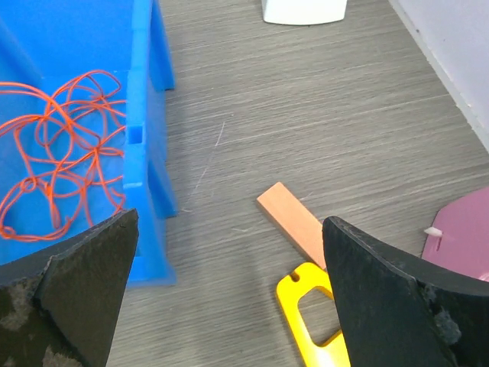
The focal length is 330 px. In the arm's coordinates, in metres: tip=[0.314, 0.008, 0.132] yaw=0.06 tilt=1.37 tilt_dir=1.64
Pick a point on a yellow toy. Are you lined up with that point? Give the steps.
Yellow toy: at (308, 278)
Going straight down, the gripper lands at: (236, 278)
Gap right in the picture ≈ 0.052 m
Gap up in the picture ≈ -0.004 m
Picture right, in the arm's axes = (cos(yaw), sin(yaw)) = (cos(0.06), sin(0.06)) = (0.998, 0.060)
Picture up, in the arm's axes = (-sin(yaw), cos(yaw)) = (-0.060, 0.998)
Move = gap right × picture right + gap up × picture up = 0.052 × (0.998, 0.060) + (-0.004) × (-0.060, 0.998) = (0.052, -0.001) m
Target = tip + move = (0.314, 0.008) + (0.052, -0.001) = (0.366, 0.007) m
Length of the move = √(0.052² + (-0.001)²) = 0.052 m
Lined up (within 0.02 m)? 0.052 ≥ 0.02, so no
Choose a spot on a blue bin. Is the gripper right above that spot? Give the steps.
Blue bin: at (31, 42)
Going straight down, the gripper lands at: (236, 278)
Gap right in the picture ≈ -0.187 m
Gap up in the picture ≈ 0.203 m
Picture right, in the arm's axes = (cos(yaw), sin(yaw)) = (cos(0.06), sin(0.06)) = (0.998, 0.060)
Picture up, in the arm's axes = (-sin(yaw), cos(yaw)) = (-0.060, 0.998)
Move = gap right × picture right + gap up × picture up = -0.187 × (0.998, 0.060) + 0.203 × (-0.060, 0.998) = (-0.199, 0.191) m
Target = tip + move = (0.314, 0.008) + (-0.199, 0.191) = (0.115, 0.199) m
Length of the move = √((-0.199)² + 0.191²) = 0.276 m
Lined up (within 0.02 m)? 0.276 ≥ 0.02, so no
